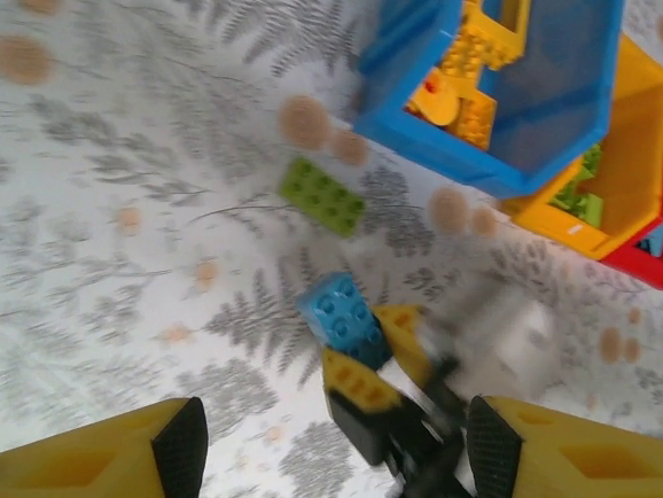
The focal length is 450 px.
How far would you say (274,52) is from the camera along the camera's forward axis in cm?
32.3

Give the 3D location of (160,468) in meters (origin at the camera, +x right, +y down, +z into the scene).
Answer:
(-0.027, 0.035, 0.070)

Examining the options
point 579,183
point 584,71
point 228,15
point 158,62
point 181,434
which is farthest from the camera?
point 579,183

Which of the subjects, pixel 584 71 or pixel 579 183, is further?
pixel 579 183

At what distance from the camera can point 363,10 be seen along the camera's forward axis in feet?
1.179

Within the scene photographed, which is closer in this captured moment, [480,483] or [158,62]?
[480,483]

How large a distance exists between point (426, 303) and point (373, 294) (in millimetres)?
52

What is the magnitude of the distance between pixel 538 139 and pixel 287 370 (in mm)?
261

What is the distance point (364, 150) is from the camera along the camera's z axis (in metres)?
0.353

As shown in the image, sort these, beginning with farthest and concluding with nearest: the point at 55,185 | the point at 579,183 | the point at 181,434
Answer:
the point at 579,183 → the point at 55,185 → the point at 181,434

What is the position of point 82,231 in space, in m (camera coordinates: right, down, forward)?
(-0.148, -0.011, 0.263)

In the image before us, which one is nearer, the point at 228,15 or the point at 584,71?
the point at 228,15

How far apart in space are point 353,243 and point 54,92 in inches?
8.56

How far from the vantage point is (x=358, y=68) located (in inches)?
13.84

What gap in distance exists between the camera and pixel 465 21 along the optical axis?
14.63 inches

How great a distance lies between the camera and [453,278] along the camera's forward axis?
0.387m

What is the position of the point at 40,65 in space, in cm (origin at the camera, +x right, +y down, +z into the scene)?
(-16.9, -10.6, 25.7)

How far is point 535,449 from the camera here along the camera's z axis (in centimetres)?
6.7

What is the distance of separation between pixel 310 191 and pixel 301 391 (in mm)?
144

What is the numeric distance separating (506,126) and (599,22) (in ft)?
0.314

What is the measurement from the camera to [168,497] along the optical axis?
0.073 m

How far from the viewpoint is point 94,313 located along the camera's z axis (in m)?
0.263

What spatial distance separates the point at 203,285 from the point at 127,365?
66 mm
